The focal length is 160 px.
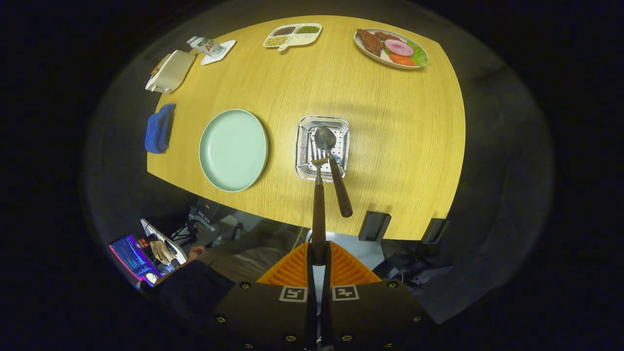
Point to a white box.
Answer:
(170, 72)

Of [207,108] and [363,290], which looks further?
[207,108]

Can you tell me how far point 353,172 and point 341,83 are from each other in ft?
0.737

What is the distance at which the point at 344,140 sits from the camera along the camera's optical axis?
0.295 meters

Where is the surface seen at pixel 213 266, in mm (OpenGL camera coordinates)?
(-267, -252, -293)

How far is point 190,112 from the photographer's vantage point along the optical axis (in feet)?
1.143

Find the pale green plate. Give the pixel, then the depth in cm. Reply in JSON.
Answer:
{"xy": [233, 149], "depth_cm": 33.7}

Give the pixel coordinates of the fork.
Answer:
(319, 214)

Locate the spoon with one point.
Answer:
[333, 168]

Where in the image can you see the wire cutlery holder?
[303, 146]

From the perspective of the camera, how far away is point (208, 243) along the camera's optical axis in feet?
3.691

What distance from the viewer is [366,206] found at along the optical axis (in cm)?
32.3

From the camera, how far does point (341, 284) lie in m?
0.076

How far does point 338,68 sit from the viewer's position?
0.887 feet

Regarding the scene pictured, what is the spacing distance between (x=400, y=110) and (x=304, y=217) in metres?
0.342

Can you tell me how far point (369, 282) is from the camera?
0.074 m

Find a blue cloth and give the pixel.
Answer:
(158, 127)

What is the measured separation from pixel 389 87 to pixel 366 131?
0.139 meters

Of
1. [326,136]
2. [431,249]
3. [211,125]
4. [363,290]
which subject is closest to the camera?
[363,290]

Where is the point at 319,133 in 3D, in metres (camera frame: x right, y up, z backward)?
(0.005, 0.098, -0.272)

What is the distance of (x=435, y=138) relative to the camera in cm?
27.2

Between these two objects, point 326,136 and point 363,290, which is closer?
point 363,290

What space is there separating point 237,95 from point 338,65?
10.38 inches
